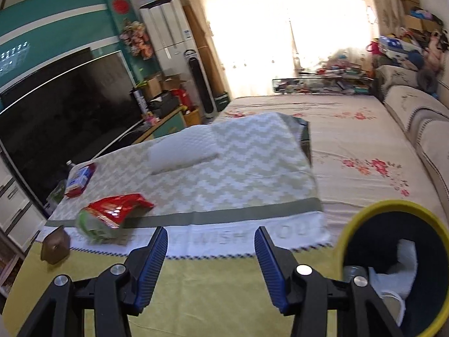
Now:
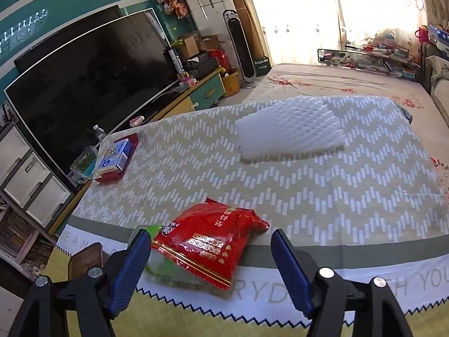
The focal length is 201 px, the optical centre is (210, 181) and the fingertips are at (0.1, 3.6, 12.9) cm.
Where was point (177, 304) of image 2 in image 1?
[100, 253]
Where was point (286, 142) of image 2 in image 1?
[176, 157]
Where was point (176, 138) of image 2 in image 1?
[118, 164]
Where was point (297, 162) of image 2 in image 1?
[183, 169]
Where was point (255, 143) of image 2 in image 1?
[159, 160]
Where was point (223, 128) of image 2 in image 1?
[146, 155]
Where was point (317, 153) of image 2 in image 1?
[198, 162]
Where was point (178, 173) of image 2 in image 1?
[115, 185]
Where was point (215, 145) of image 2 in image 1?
[139, 166]
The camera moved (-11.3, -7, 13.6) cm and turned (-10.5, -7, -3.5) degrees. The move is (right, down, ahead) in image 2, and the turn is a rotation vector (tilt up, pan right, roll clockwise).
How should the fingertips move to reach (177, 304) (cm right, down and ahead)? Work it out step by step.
Match in image 1: (100, 253)
Lens distortion: significant, but it mostly cancels in the depth
With the camera's turn undone = (100, 253) rotated by (10.5, 7, 3.5) degrees = (131, 205)
Parallax in y = 205 - 304 = -99 px
Pixels from centre = 205 - 181 = 24 px
Depth = (focal length * move down - pixels from centre * move ahead) / parallax = (201 * (-7) - 24 * 13.6) / (-99) = (-1407 - 326.4) / (-99) = -1733.4 / (-99) = 17.5 cm
Right of the camera ≈ -3.4 cm
Down from the camera ≈ 12.4 cm
Offset = (right, down, depth) - fingertips = (-3.4, 12.4, 17.5) - (0.1, 3.6, 12.9) = (-3.5, 8.8, 4.6) cm
Between the fingers? no
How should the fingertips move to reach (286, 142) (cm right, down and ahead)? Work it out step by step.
Match in image 1: (176, 157)
Lens distortion: too large to triangulate
Depth ≈ 24.7 cm
Right of the camera ≈ 9.9 cm
Down from the camera ≈ -5.1 cm
Offset = (right, down, depth) - fingertips = (9.9, -5.1, 24.7) - (0.1, 3.6, 12.9) = (9.8, -8.7, 11.8) cm
Between the fingers? no
